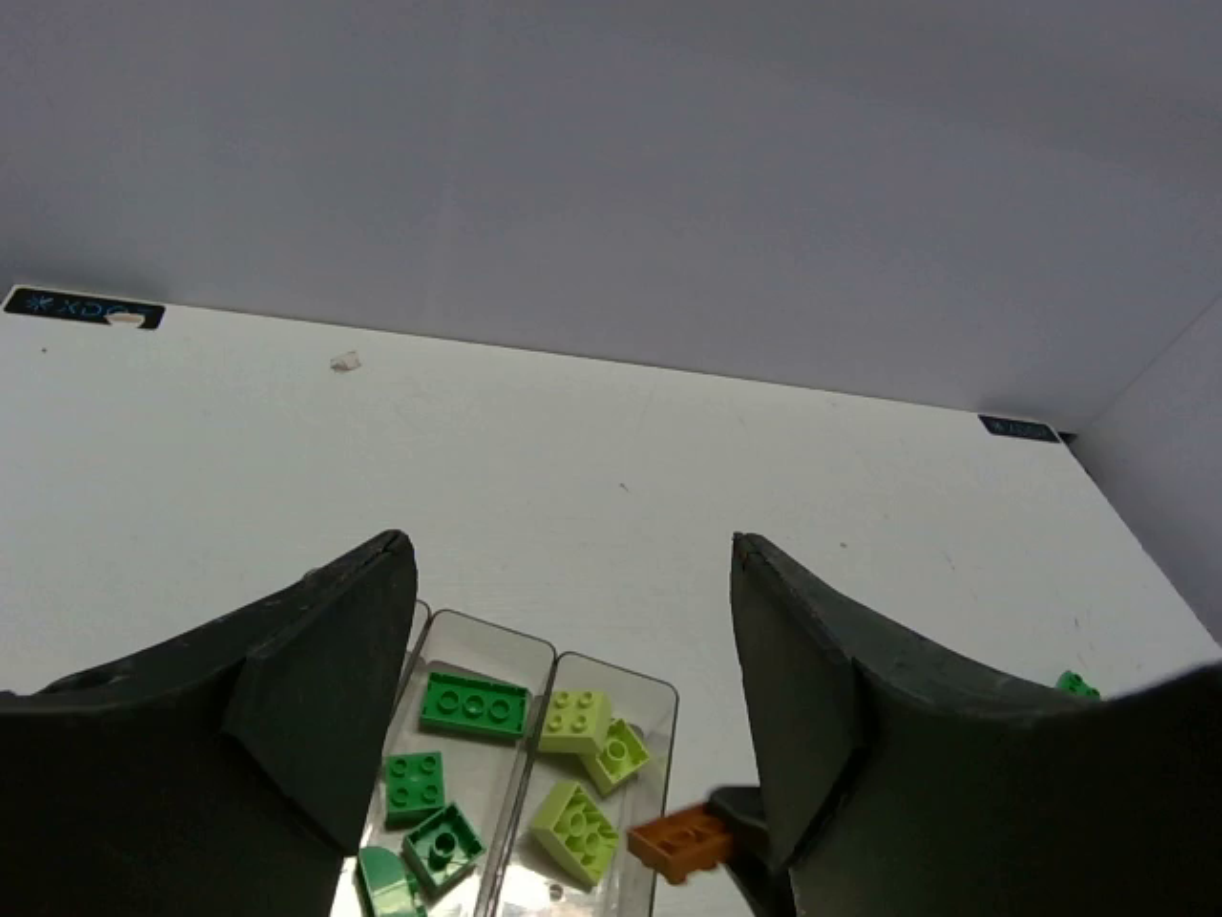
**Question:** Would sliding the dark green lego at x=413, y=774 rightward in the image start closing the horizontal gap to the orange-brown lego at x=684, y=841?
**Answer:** yes

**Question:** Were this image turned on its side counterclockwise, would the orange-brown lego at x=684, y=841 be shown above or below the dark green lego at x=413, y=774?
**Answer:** above

